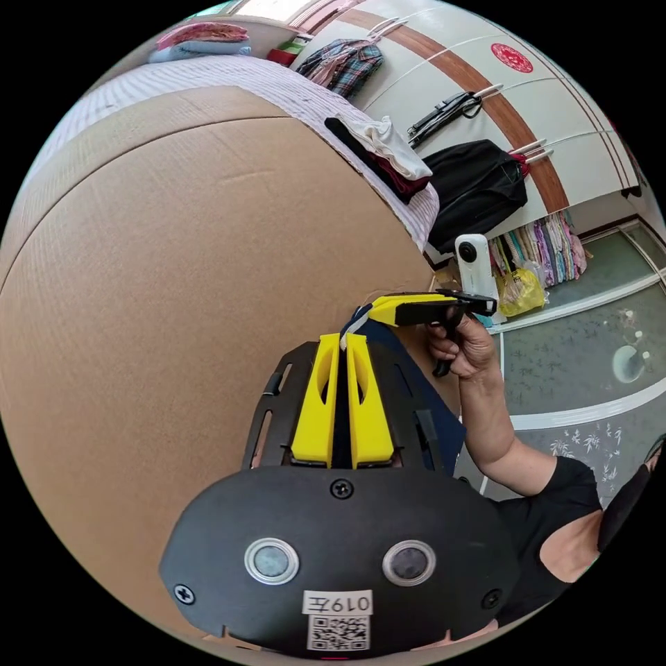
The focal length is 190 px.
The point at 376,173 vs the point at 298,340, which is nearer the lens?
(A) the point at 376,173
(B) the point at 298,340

(B) the point at 298,340

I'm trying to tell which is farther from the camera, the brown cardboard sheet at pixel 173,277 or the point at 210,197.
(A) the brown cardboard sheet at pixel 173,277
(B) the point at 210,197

(B) the point at 210,197

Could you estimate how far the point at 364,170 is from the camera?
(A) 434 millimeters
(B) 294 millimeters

(A) 434 millimeters

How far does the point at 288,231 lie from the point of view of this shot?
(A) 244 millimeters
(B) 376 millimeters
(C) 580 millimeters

(A) 244 millimeters

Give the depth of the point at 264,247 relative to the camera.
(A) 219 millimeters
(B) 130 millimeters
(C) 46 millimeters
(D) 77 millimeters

(A) 219 millimeters

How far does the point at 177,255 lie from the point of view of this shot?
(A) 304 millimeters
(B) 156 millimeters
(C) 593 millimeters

(B) 156 millimeters

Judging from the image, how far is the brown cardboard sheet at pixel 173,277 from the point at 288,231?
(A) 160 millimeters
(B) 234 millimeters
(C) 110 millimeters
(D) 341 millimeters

(A) 160 millimeters

